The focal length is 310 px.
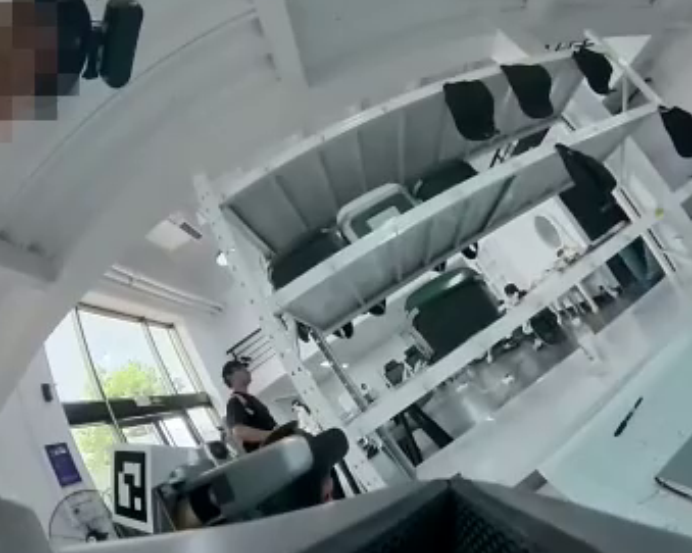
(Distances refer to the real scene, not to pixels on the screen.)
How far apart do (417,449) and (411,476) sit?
807 mm

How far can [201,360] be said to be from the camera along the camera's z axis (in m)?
6.555

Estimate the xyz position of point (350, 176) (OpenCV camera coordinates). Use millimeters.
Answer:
(6, -429, 1357)

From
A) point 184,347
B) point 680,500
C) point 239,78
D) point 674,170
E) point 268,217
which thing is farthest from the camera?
point 184,347

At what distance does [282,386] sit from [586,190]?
6520mm

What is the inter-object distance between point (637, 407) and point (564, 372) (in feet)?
2.077

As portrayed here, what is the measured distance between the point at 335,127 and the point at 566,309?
13.716ft

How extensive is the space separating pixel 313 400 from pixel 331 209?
950 mm

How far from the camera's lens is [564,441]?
582 millimetres

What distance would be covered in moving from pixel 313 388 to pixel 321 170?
32.05 inches

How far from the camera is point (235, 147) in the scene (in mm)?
1946

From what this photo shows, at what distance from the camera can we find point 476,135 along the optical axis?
97.8 cm

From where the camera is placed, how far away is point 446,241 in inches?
53.71

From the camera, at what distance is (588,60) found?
0.962 meters

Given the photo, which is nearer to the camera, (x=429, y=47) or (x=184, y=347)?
(x=429, y=47)

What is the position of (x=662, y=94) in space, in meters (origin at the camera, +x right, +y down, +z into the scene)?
(4.283, -3.079, 2.763)

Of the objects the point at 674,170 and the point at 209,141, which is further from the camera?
the point at 674,170

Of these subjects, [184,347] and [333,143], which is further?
[184,347]

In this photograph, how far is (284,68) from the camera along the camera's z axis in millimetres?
1699

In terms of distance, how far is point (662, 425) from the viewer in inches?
13.66

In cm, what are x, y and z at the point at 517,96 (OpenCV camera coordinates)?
(60.0, -73.1, 101.1)

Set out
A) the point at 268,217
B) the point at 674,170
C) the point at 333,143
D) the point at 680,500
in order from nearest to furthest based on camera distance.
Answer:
the point at 680,500 → the point at 333,143 → the point at 268,217 → the point at 674,170

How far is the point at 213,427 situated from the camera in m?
5.826
